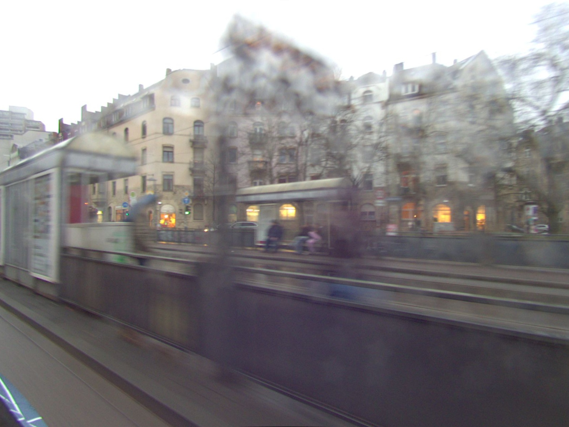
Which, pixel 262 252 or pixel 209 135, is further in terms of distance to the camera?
pixel 262 252

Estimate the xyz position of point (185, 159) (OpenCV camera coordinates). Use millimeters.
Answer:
(-12406, -6551, 44547)

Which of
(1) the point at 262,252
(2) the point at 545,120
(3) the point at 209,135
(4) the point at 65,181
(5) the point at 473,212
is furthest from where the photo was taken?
(5) the point at 473,212

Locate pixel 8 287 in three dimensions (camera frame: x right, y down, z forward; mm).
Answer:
(-5904, 1535, 7639)

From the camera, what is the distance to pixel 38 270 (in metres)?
6.42

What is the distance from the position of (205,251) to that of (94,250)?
40.3 feet

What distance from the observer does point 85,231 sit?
5340 mm

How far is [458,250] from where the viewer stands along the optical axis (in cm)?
1083

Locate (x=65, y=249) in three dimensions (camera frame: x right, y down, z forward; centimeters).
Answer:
(-352, 56, 573)

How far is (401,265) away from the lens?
10620 mm

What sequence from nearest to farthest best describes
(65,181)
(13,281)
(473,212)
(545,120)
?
(65,181) < (13,281) < (545,120) < (473,212)

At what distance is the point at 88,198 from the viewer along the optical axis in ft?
20.8

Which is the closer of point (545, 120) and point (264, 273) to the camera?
point (264, 273)

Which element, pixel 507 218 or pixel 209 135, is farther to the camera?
pixel 507 218

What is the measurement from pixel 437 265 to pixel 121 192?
47.8m

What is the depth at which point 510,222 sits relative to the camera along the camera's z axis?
4145 centimetres

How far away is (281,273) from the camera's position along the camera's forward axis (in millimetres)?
14825

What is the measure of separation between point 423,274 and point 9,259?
10.1 metres

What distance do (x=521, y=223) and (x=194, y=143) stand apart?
57.1 meters

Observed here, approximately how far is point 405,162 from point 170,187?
33670 mm

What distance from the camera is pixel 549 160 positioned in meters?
19.7

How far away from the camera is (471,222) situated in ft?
128

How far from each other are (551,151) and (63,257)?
19.5 meters
